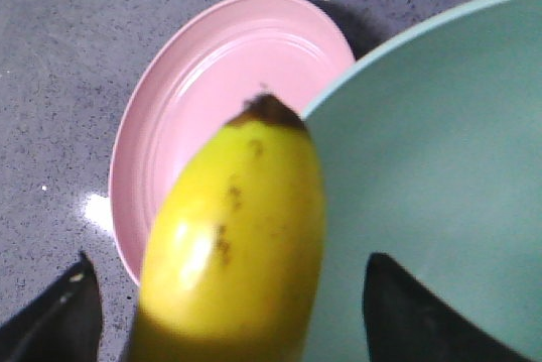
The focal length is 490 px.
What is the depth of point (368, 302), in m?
0.103
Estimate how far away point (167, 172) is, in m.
0.353
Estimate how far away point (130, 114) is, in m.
0.374
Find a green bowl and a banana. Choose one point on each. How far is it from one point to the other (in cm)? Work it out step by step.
Green bowl: pixel (426, 133), depth ≈ 18.3 cm
Banana: pixel (234, 252), depth ≈ 8.8 cm
Difference in the image plane ≈ 7.8 cm
Depth difference = 18.3 - 8.8 = 9.5 cm
Distance = sqrt(difference in the image plane^2 + depth difference^2) = sqrt(7.8^2 + 9.5^2) = 12.3 cm
